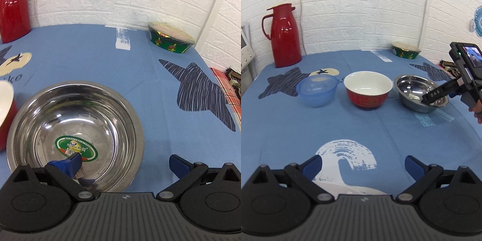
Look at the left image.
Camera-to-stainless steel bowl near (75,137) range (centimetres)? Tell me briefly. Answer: Roughly 14.4 cm.
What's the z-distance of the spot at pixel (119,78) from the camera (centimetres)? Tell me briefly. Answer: Depth: 24.5 cm.
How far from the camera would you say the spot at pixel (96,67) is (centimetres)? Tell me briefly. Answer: 25.7 cm from the camera.
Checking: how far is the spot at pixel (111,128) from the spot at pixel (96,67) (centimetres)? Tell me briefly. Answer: About 16.2 cm apart.
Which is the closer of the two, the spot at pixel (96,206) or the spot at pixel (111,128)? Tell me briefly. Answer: Pretty sure it's the spot at pixel (96,206).
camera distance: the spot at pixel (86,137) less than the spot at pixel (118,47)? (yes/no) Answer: Yes.
